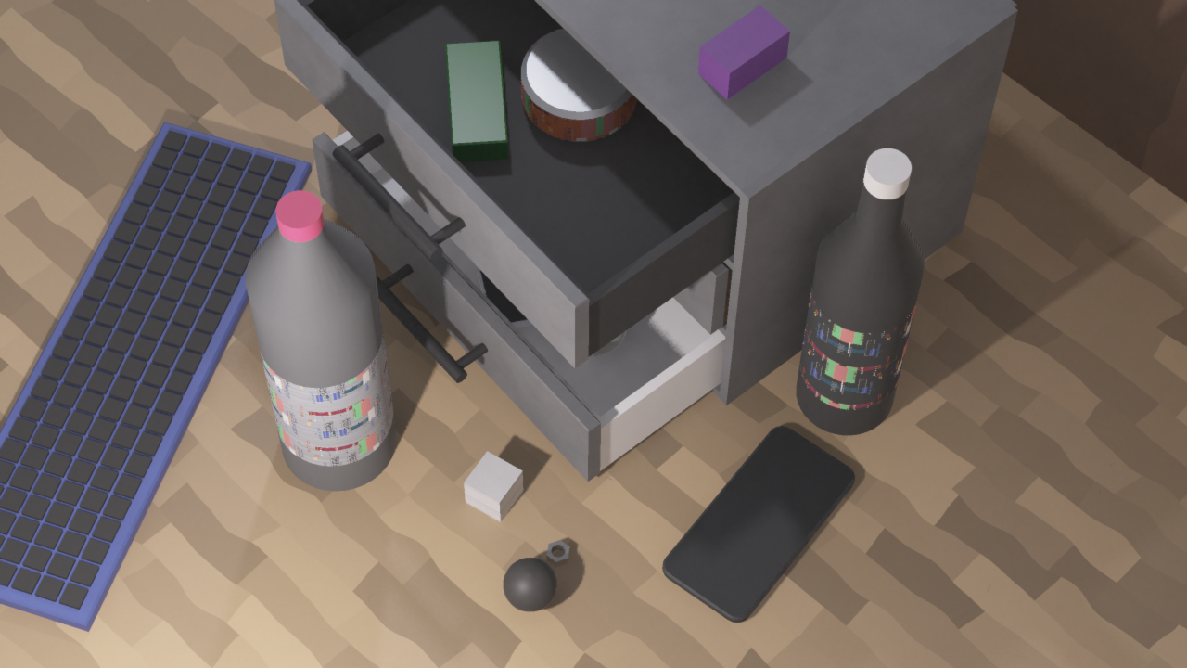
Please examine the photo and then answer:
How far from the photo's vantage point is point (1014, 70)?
2.123 meters

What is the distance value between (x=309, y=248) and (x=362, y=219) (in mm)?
307

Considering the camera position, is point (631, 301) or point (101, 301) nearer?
point (631, 301)

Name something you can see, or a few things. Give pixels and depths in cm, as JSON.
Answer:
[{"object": "can", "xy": [572, 91], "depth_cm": 170.4}, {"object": "phone", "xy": [759, 523], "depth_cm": 177.0}]

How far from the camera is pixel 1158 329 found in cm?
187.1

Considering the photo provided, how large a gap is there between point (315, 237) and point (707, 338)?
0.405 metres

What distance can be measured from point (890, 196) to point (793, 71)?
0.126 meters

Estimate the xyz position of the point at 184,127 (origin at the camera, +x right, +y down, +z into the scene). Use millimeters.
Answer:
(-337, -170, 1951)

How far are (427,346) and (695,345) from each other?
0.695 feet

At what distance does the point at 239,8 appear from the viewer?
2.032 m

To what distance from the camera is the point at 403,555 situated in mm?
1763

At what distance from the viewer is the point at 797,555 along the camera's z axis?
1.763 m

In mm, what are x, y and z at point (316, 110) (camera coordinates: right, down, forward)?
(-231, -186, 1976)

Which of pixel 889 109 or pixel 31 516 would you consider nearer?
pixel 889 109

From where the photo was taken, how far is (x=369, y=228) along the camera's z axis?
186.4 cm

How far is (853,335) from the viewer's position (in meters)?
1.695

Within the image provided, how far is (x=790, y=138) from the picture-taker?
1.619 m

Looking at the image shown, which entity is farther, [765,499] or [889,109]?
[765,499]
